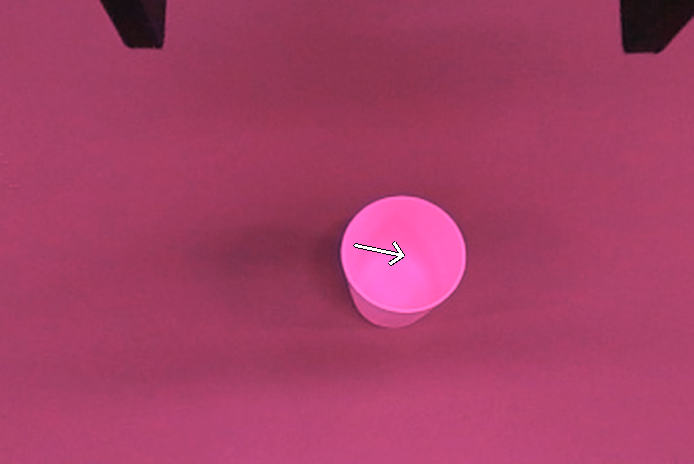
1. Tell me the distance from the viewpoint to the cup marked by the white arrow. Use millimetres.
Roughly 535 mm
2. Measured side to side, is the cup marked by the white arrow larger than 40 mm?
Yep
